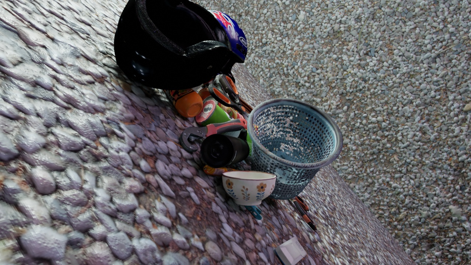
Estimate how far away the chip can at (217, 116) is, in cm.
94.0
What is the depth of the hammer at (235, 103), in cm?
113.0
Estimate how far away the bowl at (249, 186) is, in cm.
70.6
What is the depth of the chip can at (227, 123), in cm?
102.6
